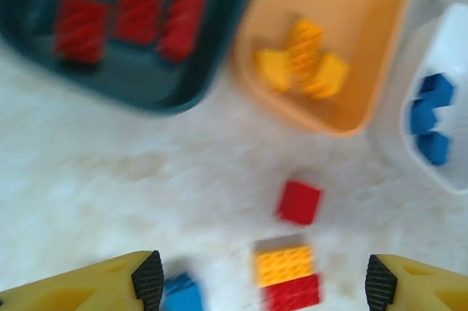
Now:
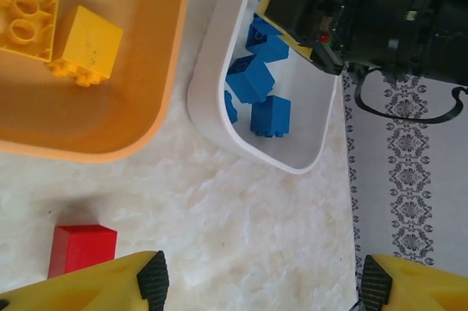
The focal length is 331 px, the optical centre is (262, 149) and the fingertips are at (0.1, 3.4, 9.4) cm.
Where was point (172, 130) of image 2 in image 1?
[357, 143]
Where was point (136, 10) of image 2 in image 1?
[353, 57]
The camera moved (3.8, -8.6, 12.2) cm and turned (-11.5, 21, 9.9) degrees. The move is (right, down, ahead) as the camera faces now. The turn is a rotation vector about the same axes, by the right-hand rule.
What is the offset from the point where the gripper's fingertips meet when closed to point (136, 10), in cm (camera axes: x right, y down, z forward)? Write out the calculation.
Same point in image 1: (353, 57)
Lens distortion: small
With the camera's turn undone = (353, 57) rotated by (11.5, -21, -9.9) degrees = (208, -22)
Parallax in x = 208 − 136 = 72 px
Pixels from centre = 208 − 262 = -54 px
Depth = (focal length × move right − pixels from centre × move ahead) ÷ parallax = (331 × 3.8 − (-54) × 12.2) ÷ 72 = (1257.8 − (-658.8)) ÷ 72 = 1916.6 ÷ 72 = 26.6 cm
Right of the camera ≈ -10.3 cm
Down from the camera ≈ -11.3 cm
Offset = (right, down, depth) − fingertips = (-10.3, -11.3, 26.6) − (0.1, 3.4, 9.4) = (-10.4, -14.7, 17.2) cm
If I closed now, would that point be between the fingertips? no
